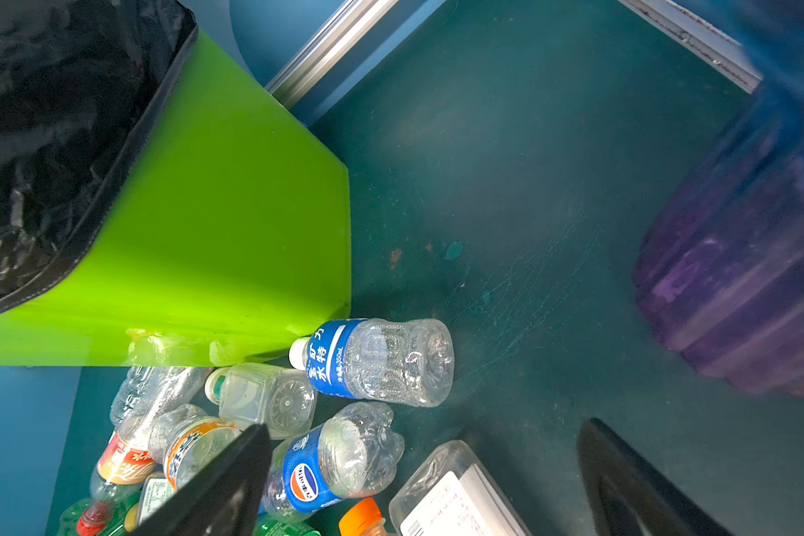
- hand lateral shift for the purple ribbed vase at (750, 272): right by 105 mm
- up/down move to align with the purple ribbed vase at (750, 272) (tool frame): up by 40 mm
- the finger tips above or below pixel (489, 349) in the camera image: below
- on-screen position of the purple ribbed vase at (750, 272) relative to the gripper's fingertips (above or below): above
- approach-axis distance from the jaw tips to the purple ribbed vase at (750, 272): 22 mm
